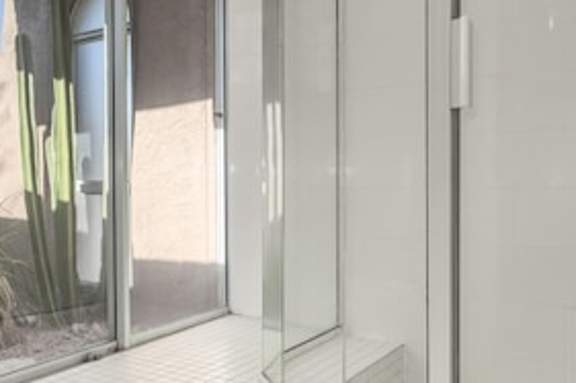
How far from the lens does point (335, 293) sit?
81.5 inches

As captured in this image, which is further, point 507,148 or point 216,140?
point 216,140

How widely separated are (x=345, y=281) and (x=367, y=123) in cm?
49

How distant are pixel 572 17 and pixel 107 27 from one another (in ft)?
4.81

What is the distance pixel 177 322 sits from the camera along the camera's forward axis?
269cm

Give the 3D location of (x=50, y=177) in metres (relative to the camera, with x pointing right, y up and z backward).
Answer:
(-0.81, 0.05, -2.11)

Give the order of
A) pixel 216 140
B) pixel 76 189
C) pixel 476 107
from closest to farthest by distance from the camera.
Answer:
pixel 476 107 < pixel 76 189 < pixel 216 140

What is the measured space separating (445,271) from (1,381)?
1328 millimetres

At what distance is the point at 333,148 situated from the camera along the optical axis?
2032mm

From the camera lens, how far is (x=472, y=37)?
1713 millimetres

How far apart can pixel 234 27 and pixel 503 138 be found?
1485 millimetres

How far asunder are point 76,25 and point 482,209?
56.8 inches

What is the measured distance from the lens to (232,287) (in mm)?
2964

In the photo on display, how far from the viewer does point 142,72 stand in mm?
2528

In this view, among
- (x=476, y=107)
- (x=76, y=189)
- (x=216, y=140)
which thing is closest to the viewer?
(x=476, y=107)

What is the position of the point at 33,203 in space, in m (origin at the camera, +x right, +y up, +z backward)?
(-0.85, -0.04, -2.05)

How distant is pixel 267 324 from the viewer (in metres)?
2.15

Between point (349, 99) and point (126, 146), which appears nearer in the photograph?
point (349, 99)

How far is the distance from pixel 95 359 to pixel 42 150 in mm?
759

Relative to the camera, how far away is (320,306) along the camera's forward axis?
6.89 feet

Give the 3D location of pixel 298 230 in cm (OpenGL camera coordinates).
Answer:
(2, -12, -213)

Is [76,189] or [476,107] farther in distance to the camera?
[76,189]

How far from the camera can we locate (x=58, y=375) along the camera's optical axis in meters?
2.03
